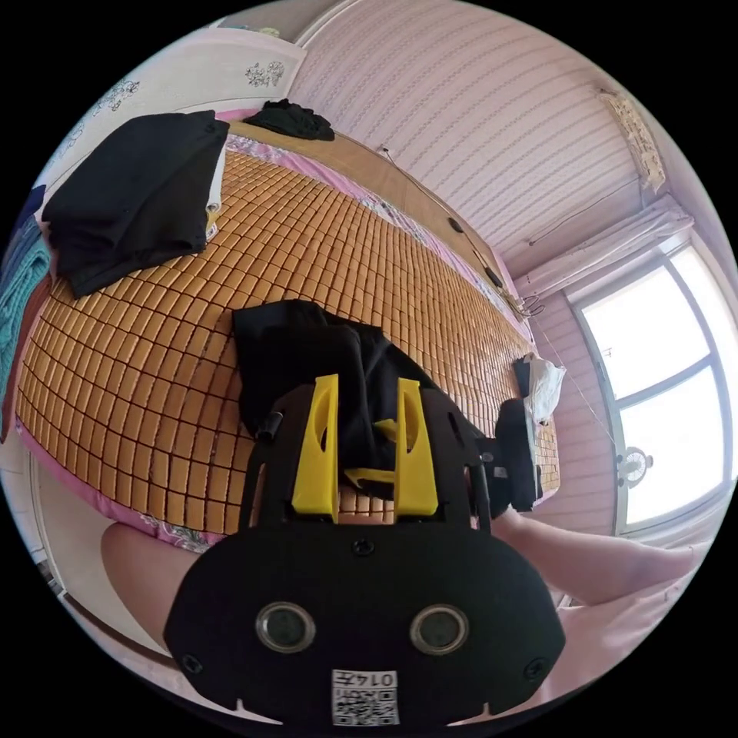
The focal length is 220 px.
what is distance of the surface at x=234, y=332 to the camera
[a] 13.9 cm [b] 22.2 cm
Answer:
b
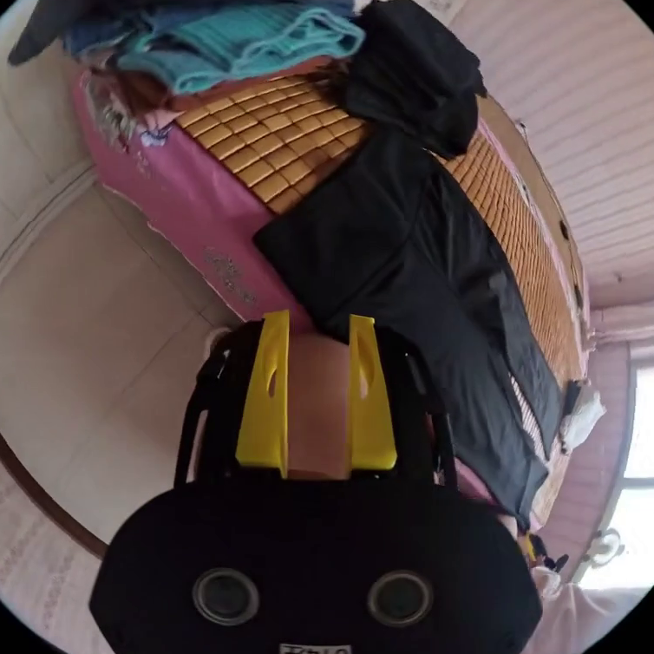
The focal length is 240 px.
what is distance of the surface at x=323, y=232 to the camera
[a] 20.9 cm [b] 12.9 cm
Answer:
a
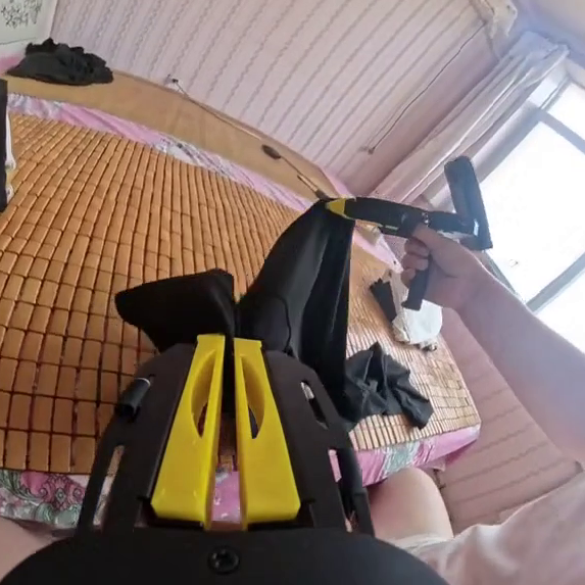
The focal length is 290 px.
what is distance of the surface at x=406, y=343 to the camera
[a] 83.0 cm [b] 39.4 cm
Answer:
a
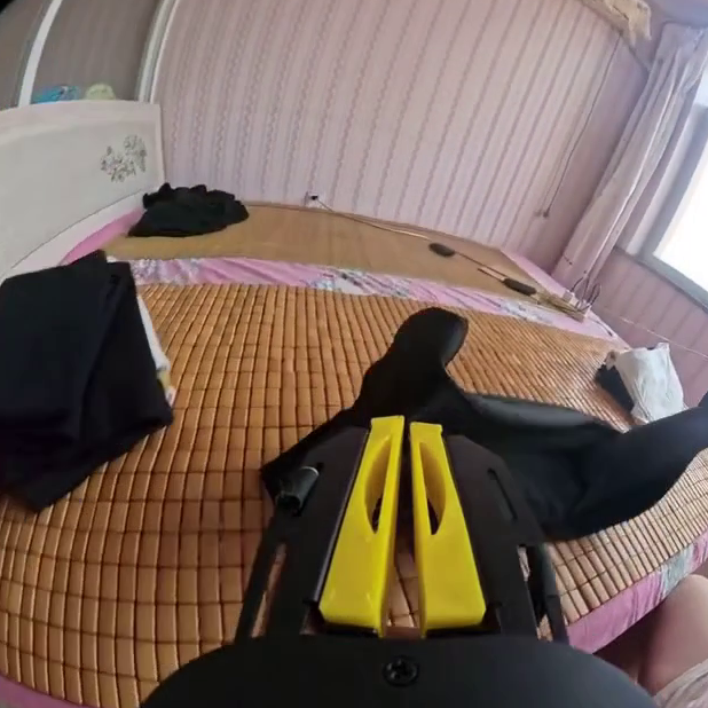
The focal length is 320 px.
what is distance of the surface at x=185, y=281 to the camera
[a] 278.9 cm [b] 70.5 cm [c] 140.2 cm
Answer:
b
